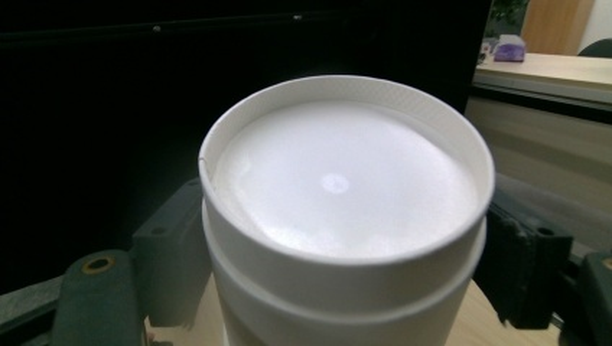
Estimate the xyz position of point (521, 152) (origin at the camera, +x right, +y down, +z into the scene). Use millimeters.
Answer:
(992, -94, 1428)

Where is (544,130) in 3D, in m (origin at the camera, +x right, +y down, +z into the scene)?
(1.024, -0.180, 1.330)

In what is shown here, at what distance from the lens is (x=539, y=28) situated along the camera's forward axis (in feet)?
11.73

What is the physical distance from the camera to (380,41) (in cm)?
142.0

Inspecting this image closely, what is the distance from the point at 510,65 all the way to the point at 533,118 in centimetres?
31.5

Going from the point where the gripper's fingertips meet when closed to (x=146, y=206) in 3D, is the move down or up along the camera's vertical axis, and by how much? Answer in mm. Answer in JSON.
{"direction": "down", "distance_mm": 133}

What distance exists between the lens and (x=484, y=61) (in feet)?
5.29

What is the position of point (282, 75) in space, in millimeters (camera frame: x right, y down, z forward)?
(-93, -390, 1262)

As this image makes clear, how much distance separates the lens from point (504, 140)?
4.850 ft

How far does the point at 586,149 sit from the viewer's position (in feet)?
4.03

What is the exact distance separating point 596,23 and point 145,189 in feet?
15.36

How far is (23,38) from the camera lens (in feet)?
2.89

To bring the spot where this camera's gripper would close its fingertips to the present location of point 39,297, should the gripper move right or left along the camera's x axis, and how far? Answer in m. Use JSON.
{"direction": "left", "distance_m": 1.108}

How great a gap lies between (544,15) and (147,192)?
4422 mm

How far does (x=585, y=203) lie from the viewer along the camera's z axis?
50.36 inches

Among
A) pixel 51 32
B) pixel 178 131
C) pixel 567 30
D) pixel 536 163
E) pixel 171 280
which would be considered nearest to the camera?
pixel 171 280

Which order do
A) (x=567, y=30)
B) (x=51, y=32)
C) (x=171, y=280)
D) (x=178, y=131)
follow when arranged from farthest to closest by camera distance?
(x=567, y=30), (x=178, y=131), (x=51, y=32), (x=171, y=280)

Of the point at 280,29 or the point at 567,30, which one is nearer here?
the point at 280,29

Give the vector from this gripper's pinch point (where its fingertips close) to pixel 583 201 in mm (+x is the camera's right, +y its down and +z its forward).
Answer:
(1136, 111, 1168)

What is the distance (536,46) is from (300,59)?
12.316 feet

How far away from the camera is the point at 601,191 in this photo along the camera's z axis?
1.23 meters

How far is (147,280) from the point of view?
6.9cm

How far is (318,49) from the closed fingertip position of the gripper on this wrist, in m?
1.29

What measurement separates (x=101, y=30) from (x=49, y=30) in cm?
12.9

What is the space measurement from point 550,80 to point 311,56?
0.96m

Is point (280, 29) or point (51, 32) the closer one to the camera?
point (51, 32)

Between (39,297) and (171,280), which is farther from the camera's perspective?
(39,297)
